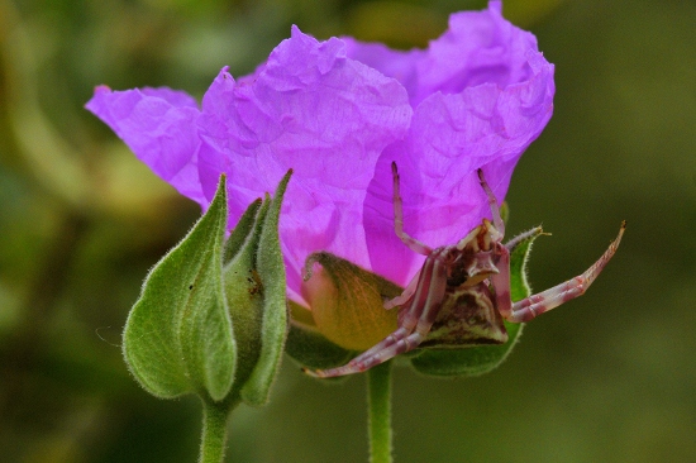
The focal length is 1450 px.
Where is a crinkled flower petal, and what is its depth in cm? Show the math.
Position in the image: (305, 139)
Endpoints: (295, 28), (298, 296)
Size in the image = sqrt((298 - 295)**2 + (296 - 28)**2) = 268 px
Physical size ~ 1.6 cm
Depth = focal length * physical size / size in the image = 1450 * 1.6 / 268 = 8.7 cm
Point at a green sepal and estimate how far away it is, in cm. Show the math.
Position in the image: (261, 302)
Endpoints: (253, 404), (289, 171)
Size in the image = sqrt((289 - 253)**2 + (404 - 171)**2) = 236 px
Physical size ~ 1.3 cm
Depth = focal length * physical size / size in the image = 1450 * 1.3 / 236 = 8.0 cm
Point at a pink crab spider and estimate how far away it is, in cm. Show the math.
Position in the image: (463, 289)
Endpoints: (306, 372), (625, 225)
Size in the image = sqrt((625 - 306)**2 + (372 - 225)**2) = 351 px
Physical size ~ 2.1 cm
Depth = focal length * physical size / size in the image = 1450 * 2.1 / 351 = 8.7 cm
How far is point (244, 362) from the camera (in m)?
0.082
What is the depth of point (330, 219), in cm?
8.8
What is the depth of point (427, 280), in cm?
8.7
